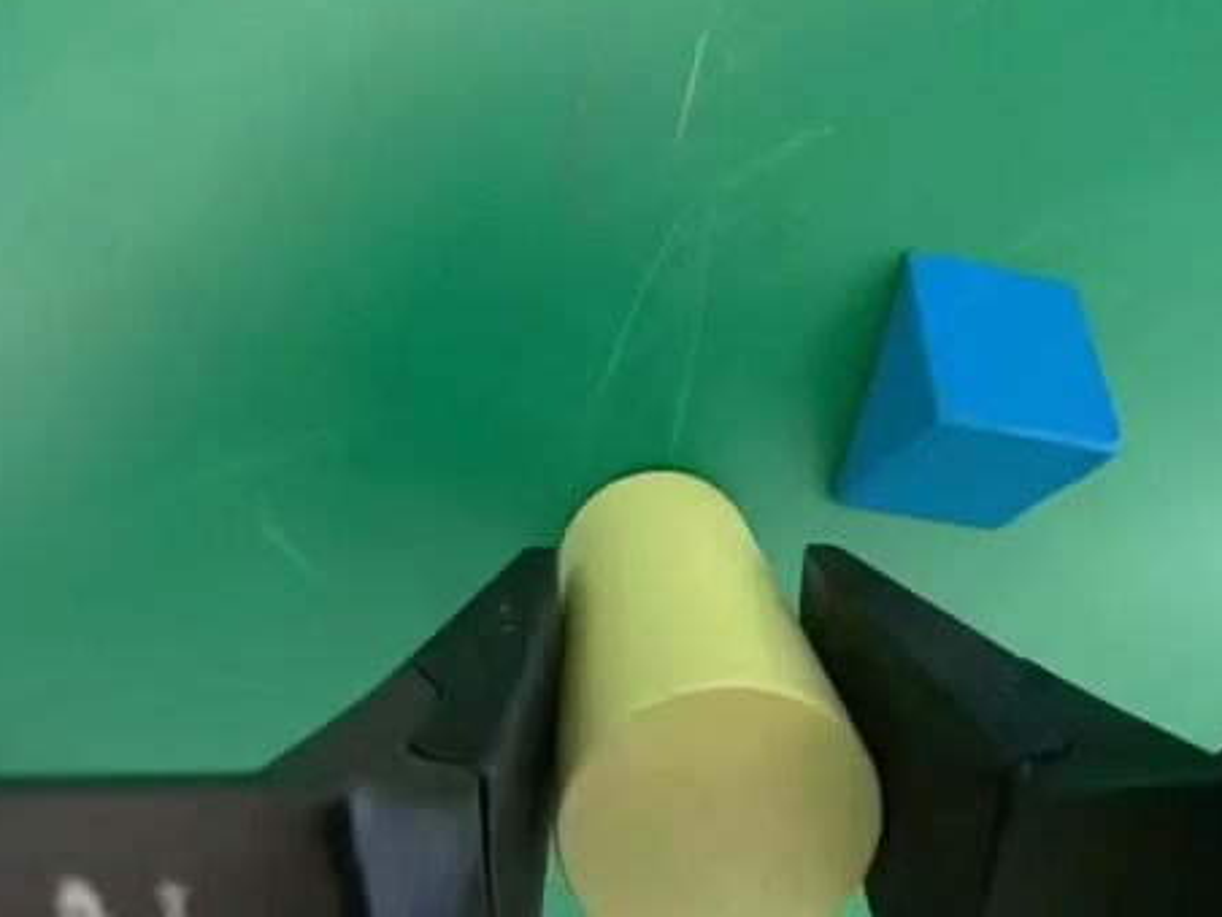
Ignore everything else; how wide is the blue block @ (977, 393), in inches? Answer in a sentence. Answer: A grasp on the blue block @ (977, 393) requires a jaw opening of about 1.3in.
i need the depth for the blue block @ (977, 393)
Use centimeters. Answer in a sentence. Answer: From where the picture was taken, the blue block @ (977, 393) is about 11.2cm away.
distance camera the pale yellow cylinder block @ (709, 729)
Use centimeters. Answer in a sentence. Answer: Along the camera's viewing axis, the pale yellow cylinder block @ (709, 729) is 7.2cm out.
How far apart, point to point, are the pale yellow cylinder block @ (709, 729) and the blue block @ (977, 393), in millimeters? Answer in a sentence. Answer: A string stretched from the pale yellow cylinder block @ (709, 729) to the blue block @ (977, 393) would measure 63mm.
